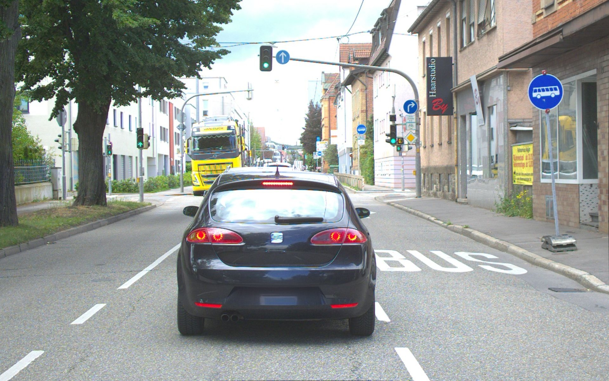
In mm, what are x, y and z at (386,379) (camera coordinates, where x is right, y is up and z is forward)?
(611, -1397, 7937)

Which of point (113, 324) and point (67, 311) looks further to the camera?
point (67, 311)

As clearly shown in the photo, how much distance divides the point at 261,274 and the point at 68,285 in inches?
254

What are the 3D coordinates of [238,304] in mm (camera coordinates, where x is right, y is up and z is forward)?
(-523, -949, 8805)

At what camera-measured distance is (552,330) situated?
10.4 m

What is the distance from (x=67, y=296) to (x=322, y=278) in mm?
5407

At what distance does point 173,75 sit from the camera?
113 feet

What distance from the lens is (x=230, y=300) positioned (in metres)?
8.90

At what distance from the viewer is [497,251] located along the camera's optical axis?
1993cm

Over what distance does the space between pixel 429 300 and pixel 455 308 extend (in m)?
0.66

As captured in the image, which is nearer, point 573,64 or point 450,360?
point 450,360

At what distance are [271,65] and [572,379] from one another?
37263 millimetres

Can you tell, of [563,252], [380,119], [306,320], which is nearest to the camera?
[306,320]

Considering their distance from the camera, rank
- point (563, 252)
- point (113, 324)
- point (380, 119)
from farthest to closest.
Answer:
point (380, 119), point (563, 252), point (113, 324)

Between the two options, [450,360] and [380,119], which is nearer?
[450,360]

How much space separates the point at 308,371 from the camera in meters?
8.18

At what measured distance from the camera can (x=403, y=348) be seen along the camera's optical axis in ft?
30.1

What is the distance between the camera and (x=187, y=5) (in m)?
34.1

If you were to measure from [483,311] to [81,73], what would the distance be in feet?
73.2

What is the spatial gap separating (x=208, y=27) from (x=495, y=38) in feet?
33.8

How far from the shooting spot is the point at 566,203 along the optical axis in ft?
78.0

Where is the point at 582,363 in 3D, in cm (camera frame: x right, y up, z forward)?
(223, -140, 864)

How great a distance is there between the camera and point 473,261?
17772mm
